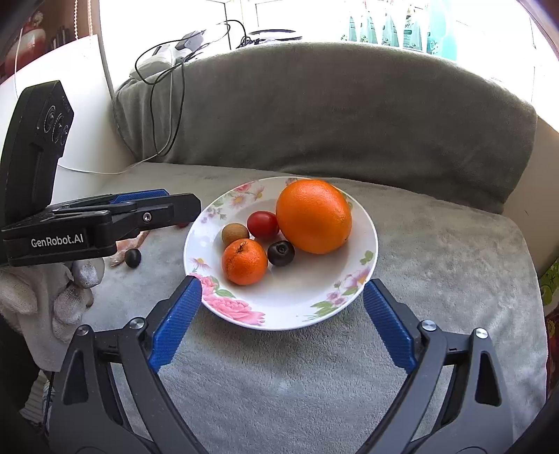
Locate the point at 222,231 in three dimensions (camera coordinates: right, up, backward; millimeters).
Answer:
(-63, -11, -226)

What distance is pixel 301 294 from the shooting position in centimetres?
17.0

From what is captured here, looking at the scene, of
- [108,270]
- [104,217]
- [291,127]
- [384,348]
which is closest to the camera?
[104,217]

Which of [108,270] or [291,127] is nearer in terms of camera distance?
[108,270]

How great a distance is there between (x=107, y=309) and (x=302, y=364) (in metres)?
0.216

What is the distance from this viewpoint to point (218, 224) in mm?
228

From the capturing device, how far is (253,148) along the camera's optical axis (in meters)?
0.343

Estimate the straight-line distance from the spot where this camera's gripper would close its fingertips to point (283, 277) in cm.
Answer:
6.5

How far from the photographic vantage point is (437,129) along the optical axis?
0.211 meters

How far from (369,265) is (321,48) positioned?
0.837 feet

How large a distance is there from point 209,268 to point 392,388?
186mm

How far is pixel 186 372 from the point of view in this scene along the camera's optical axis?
13.0cm

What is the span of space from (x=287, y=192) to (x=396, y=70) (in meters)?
0.207

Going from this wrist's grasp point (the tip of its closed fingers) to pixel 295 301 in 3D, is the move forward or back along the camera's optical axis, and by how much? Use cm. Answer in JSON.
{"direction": "forward", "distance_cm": 3.4}

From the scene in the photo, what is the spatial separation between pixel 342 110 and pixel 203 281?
260 mm

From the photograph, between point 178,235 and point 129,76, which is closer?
point 178,235

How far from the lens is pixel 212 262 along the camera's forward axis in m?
0.195

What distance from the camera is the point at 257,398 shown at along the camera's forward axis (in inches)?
4.55

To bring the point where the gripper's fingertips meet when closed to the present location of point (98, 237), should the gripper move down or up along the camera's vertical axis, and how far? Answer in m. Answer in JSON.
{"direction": "up", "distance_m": 0.029}

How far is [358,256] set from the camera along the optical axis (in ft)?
0.582

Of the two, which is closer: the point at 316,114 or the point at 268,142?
the point at 316,114

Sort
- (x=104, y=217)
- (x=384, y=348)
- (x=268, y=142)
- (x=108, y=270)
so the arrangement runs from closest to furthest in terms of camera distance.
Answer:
(x=104, y=217), (x=384, y=348), (x=108, y=270), (x=268, y=142)

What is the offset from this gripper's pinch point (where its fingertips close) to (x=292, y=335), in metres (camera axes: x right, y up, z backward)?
(0.008, -0.054, -0.024)

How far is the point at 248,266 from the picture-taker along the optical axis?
17.0 centimetres

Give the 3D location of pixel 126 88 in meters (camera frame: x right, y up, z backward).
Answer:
(-0.345, 0.296, -0.321)

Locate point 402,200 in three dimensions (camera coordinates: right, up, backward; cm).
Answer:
(16.1, 2.6, -25.3)

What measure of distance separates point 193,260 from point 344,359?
0.153 metres
